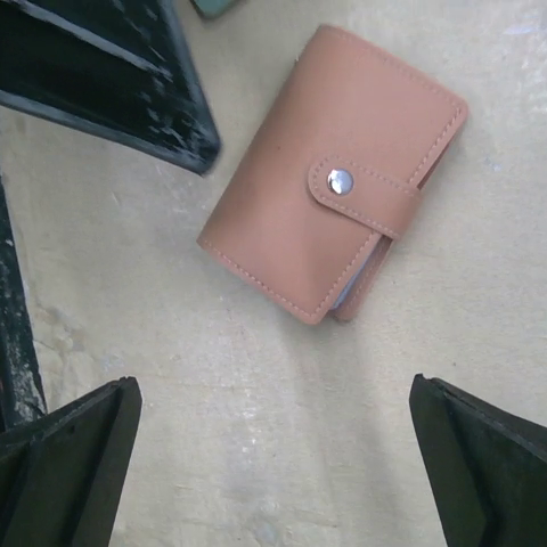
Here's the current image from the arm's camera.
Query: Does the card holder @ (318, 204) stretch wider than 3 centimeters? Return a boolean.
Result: True
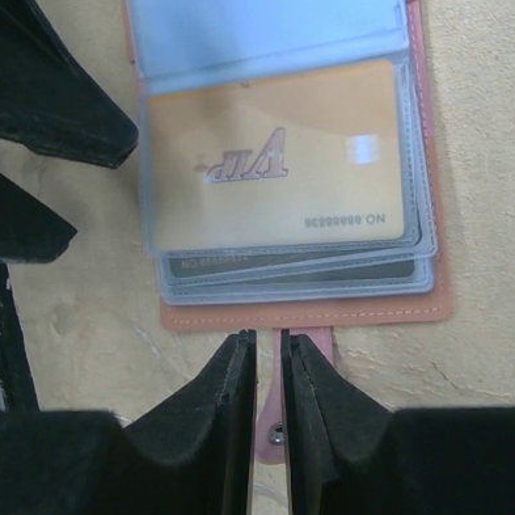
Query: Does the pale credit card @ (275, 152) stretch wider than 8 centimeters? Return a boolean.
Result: False
